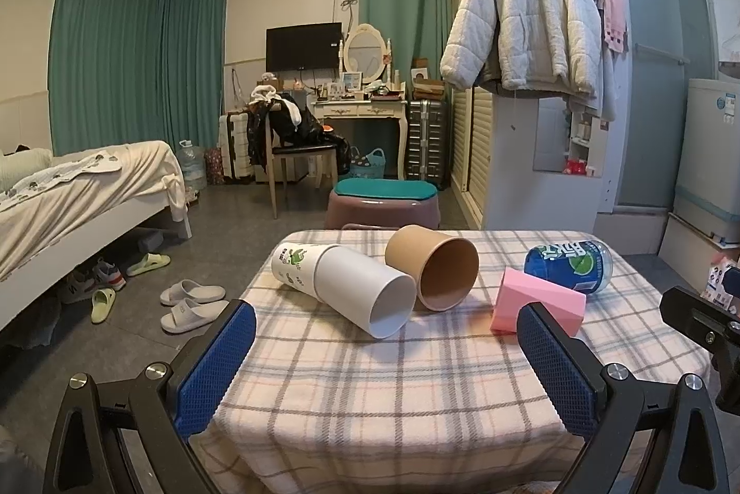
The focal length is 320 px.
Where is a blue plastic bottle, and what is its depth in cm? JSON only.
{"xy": [580, 265], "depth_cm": 33.6}
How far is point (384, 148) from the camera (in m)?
2.636
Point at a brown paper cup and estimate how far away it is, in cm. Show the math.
Pixel: (439, 277)
Edges: (385, 256), (474, 281)
Size in the image = √((474 − 385)² + (281 − 256)²) = 92 px
Actual size ≈ 11.4 cm
Depth = focal length × actual size ÷ size in the image = 320 × 11.4 ÷ 92 = 39.7 cm
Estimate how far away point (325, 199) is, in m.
2.327
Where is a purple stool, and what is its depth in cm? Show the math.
Pixel: (378, 202)
Edges: (329, 203), (438, 203)
Size in the image = 438 − 329 = 109 px
Actual size ≈ 31.9 cm
Depth = focal length × actual size ÷ size in the image = 320 × 31.9 ÷ 109 = 93.7 cm
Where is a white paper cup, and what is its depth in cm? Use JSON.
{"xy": [375, 296], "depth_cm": 28.8}
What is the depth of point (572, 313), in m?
0.272
